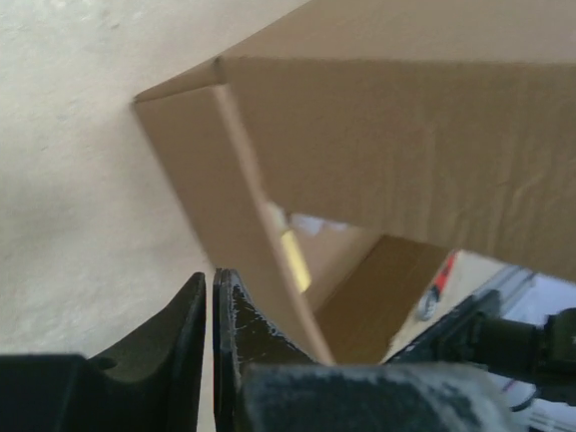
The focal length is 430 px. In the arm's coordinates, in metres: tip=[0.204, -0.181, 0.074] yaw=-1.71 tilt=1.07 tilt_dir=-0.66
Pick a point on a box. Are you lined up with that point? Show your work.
Box: at (430, 112)
Going straight down, the gripper lands at: (123, 260)
Error right in the picture ≈ 0.018 m
Error up in the picture ≈ 0.049 m
Picture right, in the arm's axes = (cos(yaw), sin(yaw)) = (cos(-1.71), sin(-1.71)) = (-0.139, -0.990)
Picture up, in the arm's axes = (-sin(yaw), cos(yaw)) = (0.990, -0.139)
Move = error right · picture right + error up · picture up = 0.018 · (-0.139, -0.990) + 0.049 · (0.990, -0.139) = (0.046, -0.025) m
New position = tip + move = (0.204, -0.181) + (0.046, -0.025) = (0.250, -0.206) m
Length of the move = √(0.046² + (-0.025)²) = 0.052 m
Lined up (within 0.02 m)? 0.052 ≥ 0.02, so no
